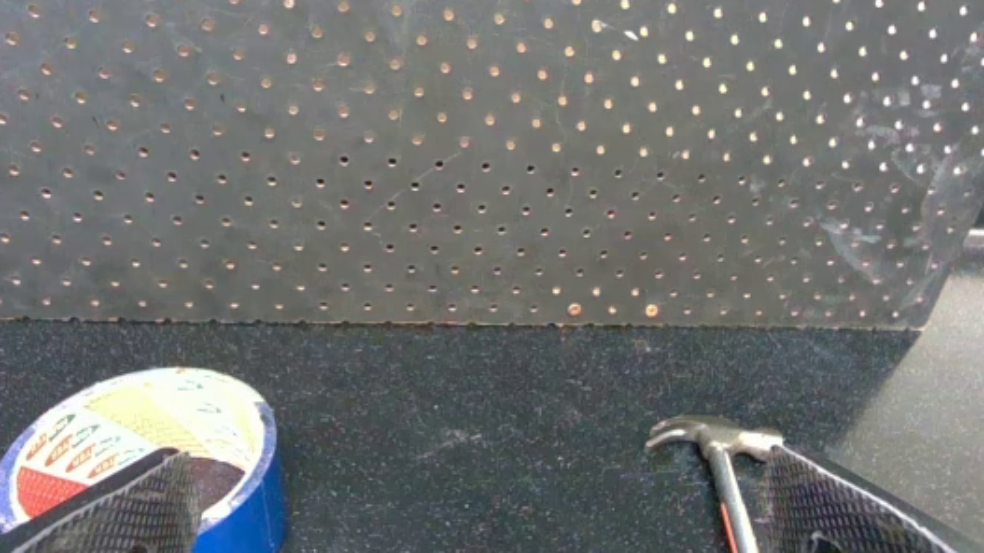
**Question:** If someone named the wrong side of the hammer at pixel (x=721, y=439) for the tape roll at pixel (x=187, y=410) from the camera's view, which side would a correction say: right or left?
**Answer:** left

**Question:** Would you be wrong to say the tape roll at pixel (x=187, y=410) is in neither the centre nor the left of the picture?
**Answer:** yes

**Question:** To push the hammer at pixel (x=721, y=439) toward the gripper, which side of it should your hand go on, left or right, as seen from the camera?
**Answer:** right

